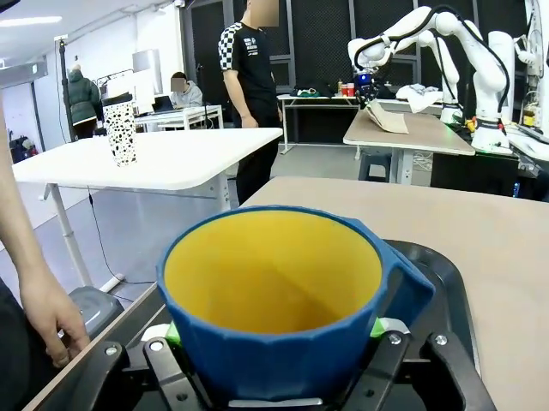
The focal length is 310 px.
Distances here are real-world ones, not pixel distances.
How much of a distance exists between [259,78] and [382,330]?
1889mm

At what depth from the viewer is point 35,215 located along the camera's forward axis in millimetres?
2481

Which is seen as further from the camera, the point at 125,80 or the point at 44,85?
the point at 44,85

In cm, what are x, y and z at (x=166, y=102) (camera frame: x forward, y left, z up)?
(368.9, 138.6, 141.6)

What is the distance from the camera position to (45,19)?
341.5 centimetres

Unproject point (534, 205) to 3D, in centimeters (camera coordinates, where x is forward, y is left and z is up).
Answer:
(38.5, -43.5, 0.9)

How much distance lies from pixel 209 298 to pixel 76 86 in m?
4.95

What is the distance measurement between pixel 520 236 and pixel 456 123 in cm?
177.6

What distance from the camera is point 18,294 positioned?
144.6cm

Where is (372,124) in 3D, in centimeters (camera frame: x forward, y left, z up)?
(165.0, -56.0, 49.2)

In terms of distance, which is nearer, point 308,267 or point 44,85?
point 308,267

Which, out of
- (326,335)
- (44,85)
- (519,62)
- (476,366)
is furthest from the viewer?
(44,85)

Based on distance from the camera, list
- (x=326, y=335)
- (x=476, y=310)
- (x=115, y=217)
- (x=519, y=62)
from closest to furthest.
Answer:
(x=326, y=335), (x=476, y=310), (x=115, y=217), (x=519, y=62)

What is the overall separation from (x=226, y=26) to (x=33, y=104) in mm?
4737

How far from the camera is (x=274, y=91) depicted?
6.194ft

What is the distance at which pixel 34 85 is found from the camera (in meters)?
4.96

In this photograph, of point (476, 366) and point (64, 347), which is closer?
point (476, 366)

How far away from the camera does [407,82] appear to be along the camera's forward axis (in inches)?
144.67

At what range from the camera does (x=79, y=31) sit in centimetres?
449.0

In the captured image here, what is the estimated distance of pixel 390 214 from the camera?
0.40 metres

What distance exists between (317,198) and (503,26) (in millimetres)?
4670

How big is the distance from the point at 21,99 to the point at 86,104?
9.871 feet

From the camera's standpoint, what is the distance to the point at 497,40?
2790mm
